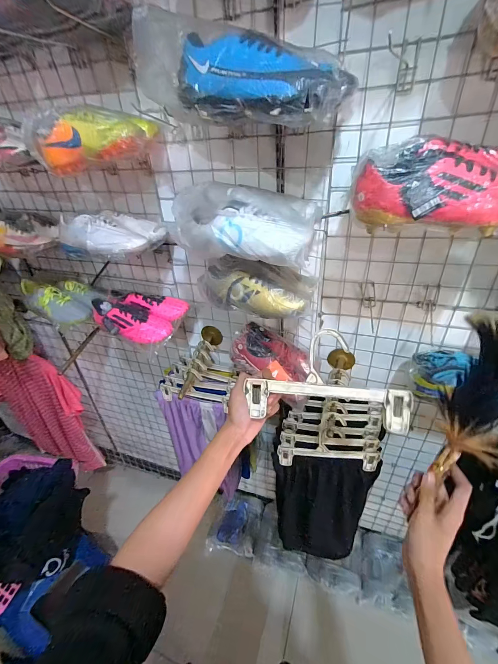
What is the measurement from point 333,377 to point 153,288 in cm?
60.1

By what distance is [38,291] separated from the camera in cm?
86.5

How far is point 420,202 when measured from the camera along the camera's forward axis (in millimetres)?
408

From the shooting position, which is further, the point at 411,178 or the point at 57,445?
the point at 57,445

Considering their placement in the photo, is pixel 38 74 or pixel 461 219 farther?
pixel 38 74

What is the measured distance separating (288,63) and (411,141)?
20.6 cm

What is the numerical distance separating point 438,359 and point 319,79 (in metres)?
0.612

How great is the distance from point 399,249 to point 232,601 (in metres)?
1.434

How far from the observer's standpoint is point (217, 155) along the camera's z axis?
64.1 centimetres

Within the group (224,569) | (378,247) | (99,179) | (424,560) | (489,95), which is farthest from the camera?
(224,569)

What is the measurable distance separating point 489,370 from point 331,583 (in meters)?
1.185

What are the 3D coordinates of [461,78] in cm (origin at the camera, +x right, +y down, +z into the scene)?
(34.3, -40.9, 45.9)

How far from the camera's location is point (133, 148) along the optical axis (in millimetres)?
539

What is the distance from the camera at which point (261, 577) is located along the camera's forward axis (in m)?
1.170

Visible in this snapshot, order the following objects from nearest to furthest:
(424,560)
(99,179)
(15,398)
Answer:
(424,560)
(99,179)
(15,398)

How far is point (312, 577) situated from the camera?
3.689 feet

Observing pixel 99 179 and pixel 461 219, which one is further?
pixel 99 179

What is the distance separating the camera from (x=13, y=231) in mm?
743

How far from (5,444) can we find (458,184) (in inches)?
102.57

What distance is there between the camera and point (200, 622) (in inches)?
44.19

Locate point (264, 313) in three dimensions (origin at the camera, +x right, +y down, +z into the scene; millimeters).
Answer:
(32, -39, 598)

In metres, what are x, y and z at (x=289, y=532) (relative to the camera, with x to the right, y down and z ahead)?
(0.119, 0.589, 0.835)

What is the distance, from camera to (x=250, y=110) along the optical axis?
41.4 cm
